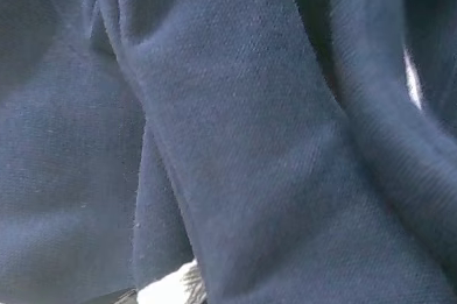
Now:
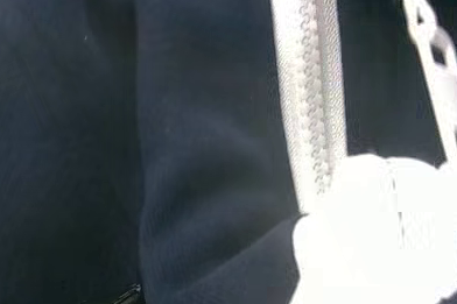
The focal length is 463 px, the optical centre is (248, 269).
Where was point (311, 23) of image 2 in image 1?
out of view
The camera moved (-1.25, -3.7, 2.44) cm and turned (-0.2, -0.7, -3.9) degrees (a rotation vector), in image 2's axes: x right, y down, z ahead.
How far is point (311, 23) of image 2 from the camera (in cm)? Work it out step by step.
In image 1: out of view, so can't triangulate
Depth: about 10.0 cm
